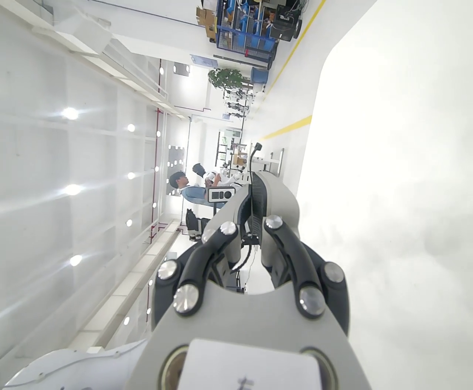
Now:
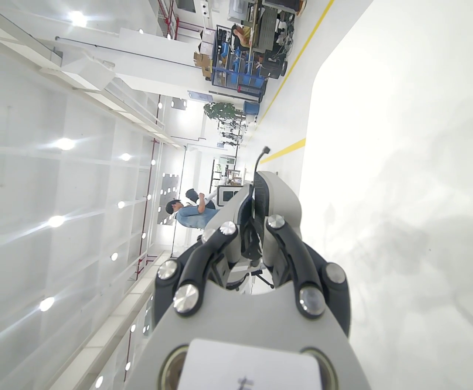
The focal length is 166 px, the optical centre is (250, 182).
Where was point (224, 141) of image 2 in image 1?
[230, 112]
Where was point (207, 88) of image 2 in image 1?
[212, 52]
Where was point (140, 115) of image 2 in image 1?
[142, 82]
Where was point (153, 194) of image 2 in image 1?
[160, 166]
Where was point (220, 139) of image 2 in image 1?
[226, 110]
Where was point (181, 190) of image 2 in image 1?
[188, 162]
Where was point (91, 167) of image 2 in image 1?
[99, 138]
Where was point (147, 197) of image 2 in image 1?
[155, 169]
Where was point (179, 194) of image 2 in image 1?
[185, 166]
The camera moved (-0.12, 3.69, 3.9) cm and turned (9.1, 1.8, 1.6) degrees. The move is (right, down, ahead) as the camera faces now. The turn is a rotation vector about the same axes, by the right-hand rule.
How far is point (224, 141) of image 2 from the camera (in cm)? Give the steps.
Match in image 1: (230, 112)
Lens distortion: small
Corrected for the turn = (230, 112) rotated by (-9.1, -1.8, -1.6) degrees = (224, 142)
Disparity in y = 142 - 141 = 1 px, too small to triangulate
Depth ~ 718.1 cm
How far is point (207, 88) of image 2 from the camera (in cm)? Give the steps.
Match in image 1: (212, 52)
Lens distortion: small
Corrected for the turn = (212, 52) rotated by (-9.1, -1.8, -1.6) degrees = (208, 90)
Disparity in y = 90 - 88 = 2 px, too small to triangulate
Depth ~ 461.0 cm
